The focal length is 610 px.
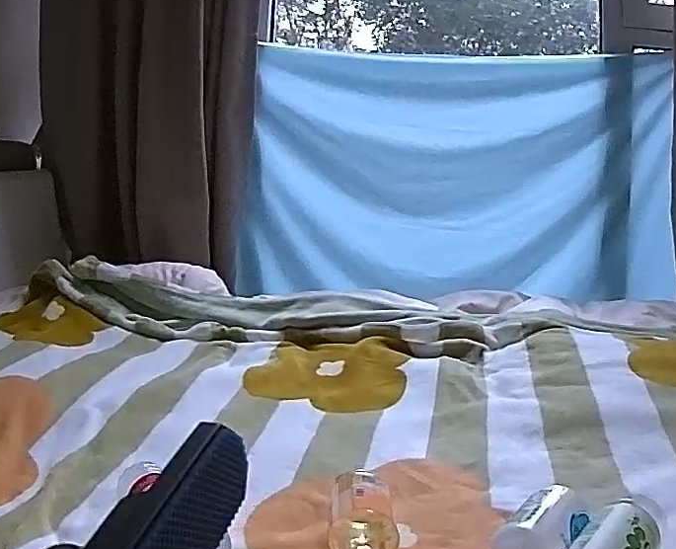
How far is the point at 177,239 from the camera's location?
4.479ft

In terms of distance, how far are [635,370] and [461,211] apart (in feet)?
2.454

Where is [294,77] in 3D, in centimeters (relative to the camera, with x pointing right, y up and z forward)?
(-12.2, 47.8, 144.4)

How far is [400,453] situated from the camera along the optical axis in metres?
0.672

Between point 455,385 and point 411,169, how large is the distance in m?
0.729

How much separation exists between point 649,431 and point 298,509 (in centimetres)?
40.6

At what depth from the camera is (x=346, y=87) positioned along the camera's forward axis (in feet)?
4.691

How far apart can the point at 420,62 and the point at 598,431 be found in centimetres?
102.9

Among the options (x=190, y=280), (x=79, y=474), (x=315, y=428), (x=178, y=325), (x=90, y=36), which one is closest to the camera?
(x=79, y=474)

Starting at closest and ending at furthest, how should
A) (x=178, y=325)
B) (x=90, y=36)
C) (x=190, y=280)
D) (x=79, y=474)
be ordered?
(x=79, y=474) → (x=178, y=325) → (x=190, y=280) → (x=90, y=36)

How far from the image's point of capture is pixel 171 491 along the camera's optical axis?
97 millimetres

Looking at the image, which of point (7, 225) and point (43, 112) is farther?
point (43, 112)

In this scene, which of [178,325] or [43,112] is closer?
[178,325]

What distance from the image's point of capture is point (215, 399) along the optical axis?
81.9 cm

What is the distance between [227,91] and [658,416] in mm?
1120

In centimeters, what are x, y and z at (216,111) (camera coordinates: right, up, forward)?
(-29.1, 36.6, 134.9)

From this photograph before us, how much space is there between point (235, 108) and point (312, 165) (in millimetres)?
244

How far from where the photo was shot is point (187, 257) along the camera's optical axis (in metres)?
1.380

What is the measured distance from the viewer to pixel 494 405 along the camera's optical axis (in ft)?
2.498

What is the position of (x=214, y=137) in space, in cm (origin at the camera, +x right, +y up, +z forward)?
(-29.4, 30.7, 136.4)

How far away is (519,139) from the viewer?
54.40 inches

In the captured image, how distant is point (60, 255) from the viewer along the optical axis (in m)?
1.397
